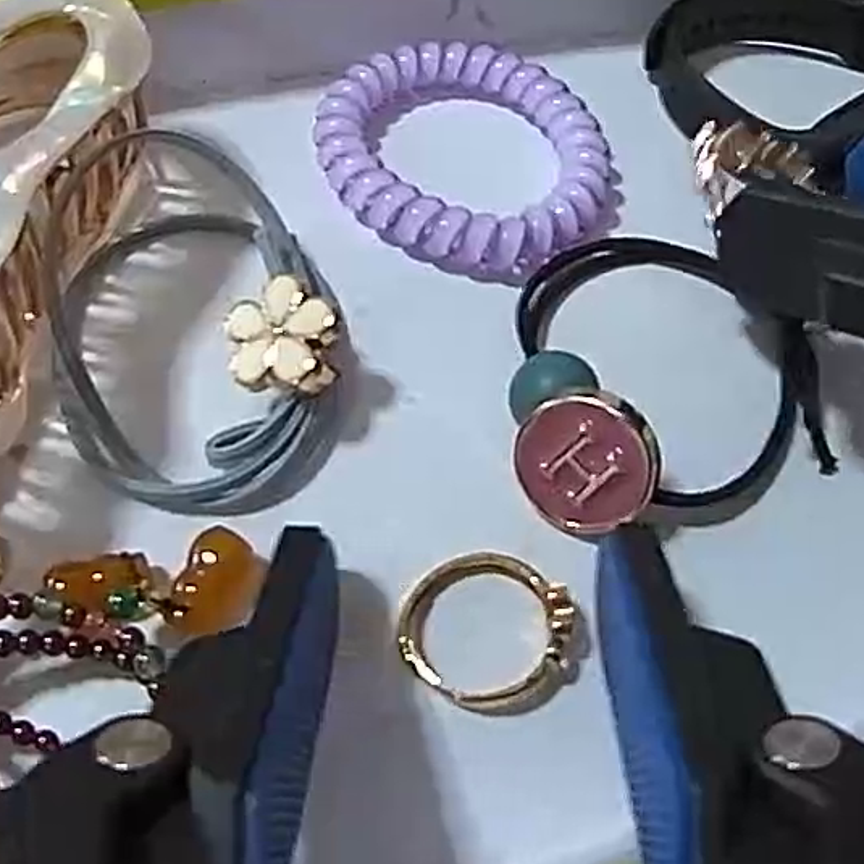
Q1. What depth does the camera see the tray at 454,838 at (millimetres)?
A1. Estimated at 112 millimetres.

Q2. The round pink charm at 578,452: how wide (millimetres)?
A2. Best guess: 20 millimetres.

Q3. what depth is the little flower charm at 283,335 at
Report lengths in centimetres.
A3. 13.4 centimetres from the camera.

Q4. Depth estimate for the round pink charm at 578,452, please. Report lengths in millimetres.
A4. 134 millimetres.

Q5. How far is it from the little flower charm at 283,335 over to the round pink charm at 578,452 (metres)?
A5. Best guess: 0.043 metres.

